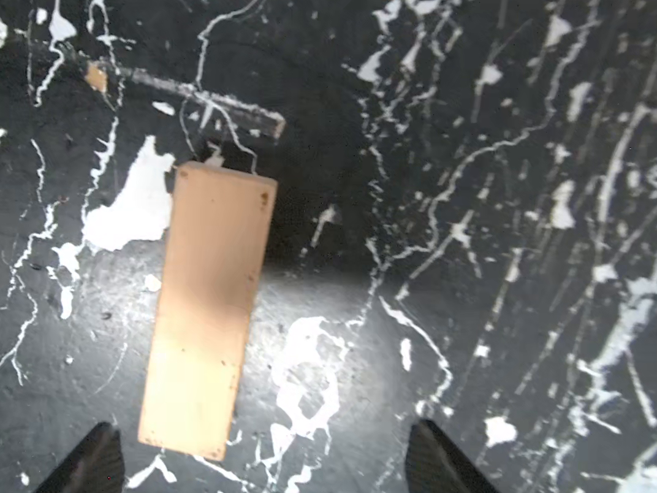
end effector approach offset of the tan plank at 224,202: 5 cm
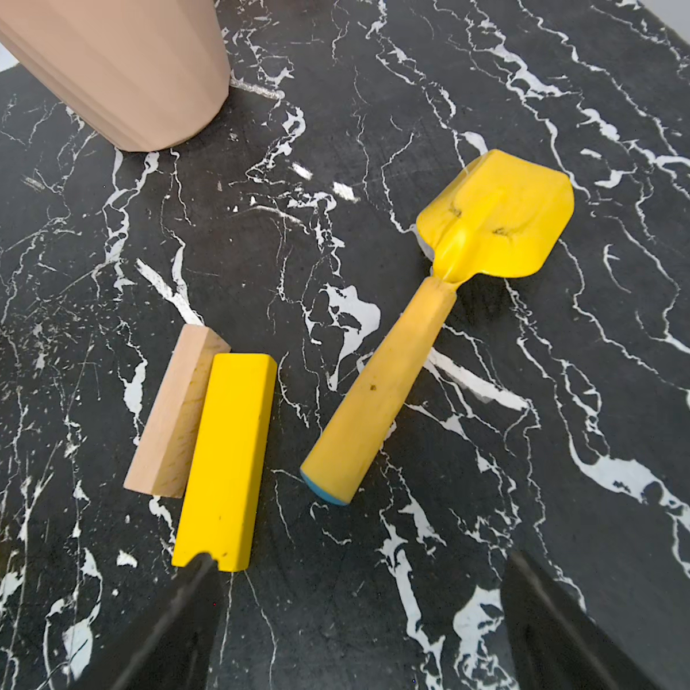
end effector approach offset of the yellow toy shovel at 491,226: 12 cm
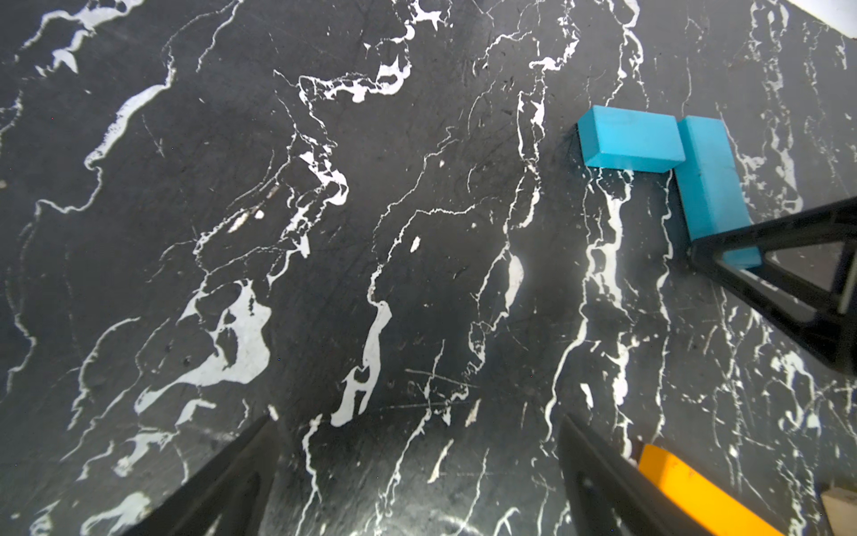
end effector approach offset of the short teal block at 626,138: 12 cm
